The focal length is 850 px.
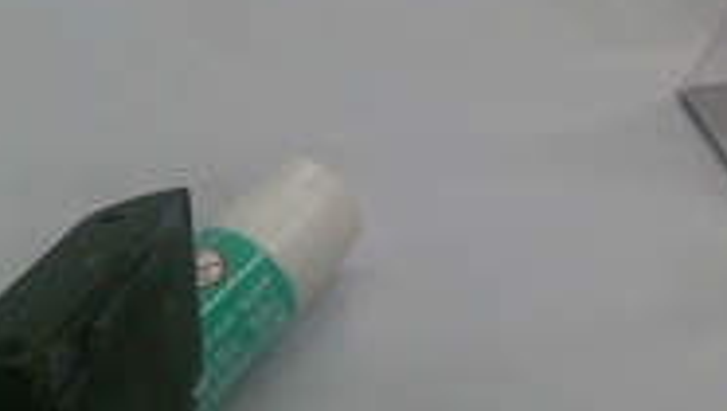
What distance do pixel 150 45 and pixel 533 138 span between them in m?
0.107

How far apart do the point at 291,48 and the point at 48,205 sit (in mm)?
81

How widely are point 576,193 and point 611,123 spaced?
1.33 inches

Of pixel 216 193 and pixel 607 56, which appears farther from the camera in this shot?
pixel 607 56

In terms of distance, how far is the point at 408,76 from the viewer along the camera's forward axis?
243mm

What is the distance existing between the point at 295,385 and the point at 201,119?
7.6 centimetres

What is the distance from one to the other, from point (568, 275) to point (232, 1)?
0.401ft

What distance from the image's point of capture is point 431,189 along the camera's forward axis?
0.218m

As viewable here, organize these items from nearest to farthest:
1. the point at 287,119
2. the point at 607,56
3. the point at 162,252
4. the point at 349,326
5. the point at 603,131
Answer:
the point at 162,252 < the point at 349,326 < the point at 287,119 < the point at 603,131 < the point at 607,56

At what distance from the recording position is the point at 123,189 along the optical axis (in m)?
0.200

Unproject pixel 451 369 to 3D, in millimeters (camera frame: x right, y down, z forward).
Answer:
(20, 36, 187)

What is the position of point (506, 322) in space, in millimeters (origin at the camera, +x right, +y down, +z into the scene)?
(34, 28, 198)

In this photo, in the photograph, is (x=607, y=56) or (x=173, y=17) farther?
(x=607, y=56)

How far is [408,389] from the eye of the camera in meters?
0.182

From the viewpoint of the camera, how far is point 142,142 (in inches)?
8.23

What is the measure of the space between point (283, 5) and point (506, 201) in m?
0.088

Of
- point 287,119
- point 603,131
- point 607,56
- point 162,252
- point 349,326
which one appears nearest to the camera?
point 162,252

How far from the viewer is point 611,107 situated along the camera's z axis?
9.96 inches

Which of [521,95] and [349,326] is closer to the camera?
[349,326]

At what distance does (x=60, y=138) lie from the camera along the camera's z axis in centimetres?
20.5

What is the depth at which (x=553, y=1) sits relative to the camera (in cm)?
27.9

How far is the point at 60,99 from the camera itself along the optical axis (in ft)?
0.698

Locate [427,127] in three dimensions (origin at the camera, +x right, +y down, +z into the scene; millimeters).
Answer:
(18, -21, 232)
